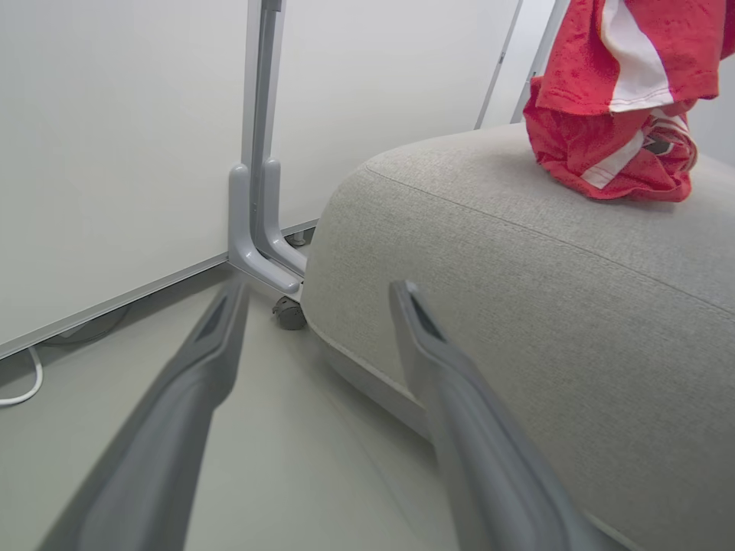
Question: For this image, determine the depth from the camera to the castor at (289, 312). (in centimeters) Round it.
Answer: 63 centimeters

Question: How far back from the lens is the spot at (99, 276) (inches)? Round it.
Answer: 19 inches

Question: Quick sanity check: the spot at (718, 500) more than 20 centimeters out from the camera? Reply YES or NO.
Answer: YES

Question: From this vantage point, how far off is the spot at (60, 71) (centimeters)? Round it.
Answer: 34 centimeters

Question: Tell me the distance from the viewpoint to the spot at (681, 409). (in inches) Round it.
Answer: 11 inches

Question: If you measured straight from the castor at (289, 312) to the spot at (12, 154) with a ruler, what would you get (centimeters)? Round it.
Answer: 42 centimeters

